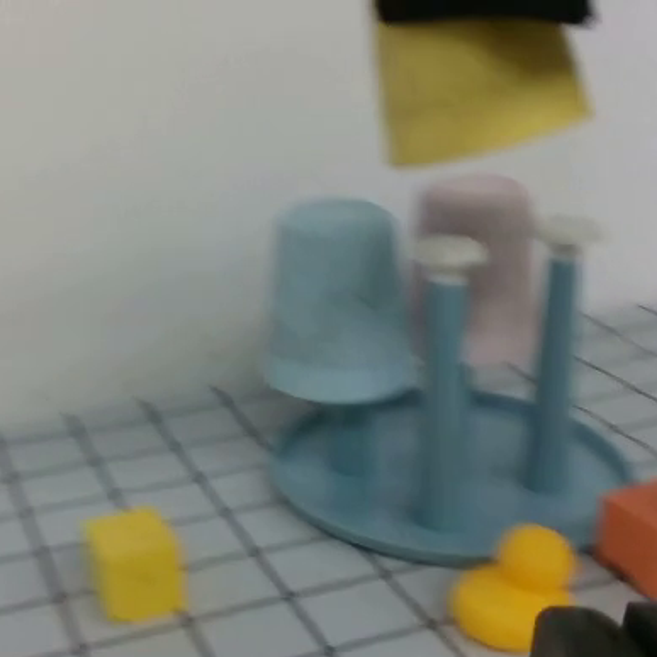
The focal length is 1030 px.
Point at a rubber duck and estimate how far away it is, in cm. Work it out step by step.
Position in the image: (496, 601)
Edges: (471, 637), (566, 542)
Size in the image = sqrt((566 - 471)^2 + (637 - 542)^2) = 134 px
Real size ≈ 5.5 cm
Distance = focal length * real size / size in the image = 1030 * 5.5 / 134 = 42.3 cm
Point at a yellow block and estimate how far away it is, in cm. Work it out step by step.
Position in the image: (131, 544)
Edges: (126, 514), (147, 619)
Size in the image = sqrt((147 - 126)^2 + (619 - 514)^2) = 107 px
Real size ≈ 4.7 cm
Distance = focal length * real size / size in the image = 1030 * 4.7 / 107 = 45.2 cm
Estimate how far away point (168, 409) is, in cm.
66.9
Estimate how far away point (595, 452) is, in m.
0.586
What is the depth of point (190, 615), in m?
0.461
